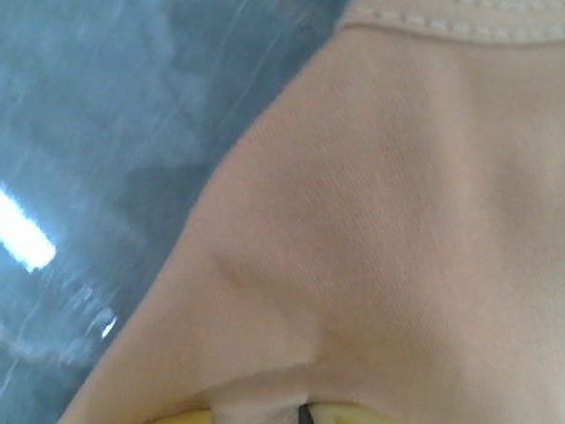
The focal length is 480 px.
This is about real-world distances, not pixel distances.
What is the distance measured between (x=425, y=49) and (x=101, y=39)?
1.82 inches

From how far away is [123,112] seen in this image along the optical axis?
7.3cm

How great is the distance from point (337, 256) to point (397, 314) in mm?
14

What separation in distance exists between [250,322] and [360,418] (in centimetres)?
2.3

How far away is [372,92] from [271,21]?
0.018 m

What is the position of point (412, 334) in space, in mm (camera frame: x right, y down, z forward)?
(21, 20, 78)

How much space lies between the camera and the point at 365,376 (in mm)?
81

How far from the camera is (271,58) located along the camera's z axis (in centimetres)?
7.1

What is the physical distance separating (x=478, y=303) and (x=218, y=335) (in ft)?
0.140

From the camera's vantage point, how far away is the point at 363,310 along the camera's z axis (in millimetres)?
77

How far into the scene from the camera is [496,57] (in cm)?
6.9

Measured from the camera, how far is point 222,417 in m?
0.082

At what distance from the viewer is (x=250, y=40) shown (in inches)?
2.77

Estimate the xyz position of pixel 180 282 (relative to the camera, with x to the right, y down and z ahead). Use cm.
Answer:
(-1.7, 1.2, 7.7)

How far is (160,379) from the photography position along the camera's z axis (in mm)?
79

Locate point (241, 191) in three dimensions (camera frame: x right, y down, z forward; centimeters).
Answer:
(-0.6, -0.3, 7.2)

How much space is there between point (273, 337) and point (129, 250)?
1.13 inches

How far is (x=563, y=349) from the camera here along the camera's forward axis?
3.27 inches
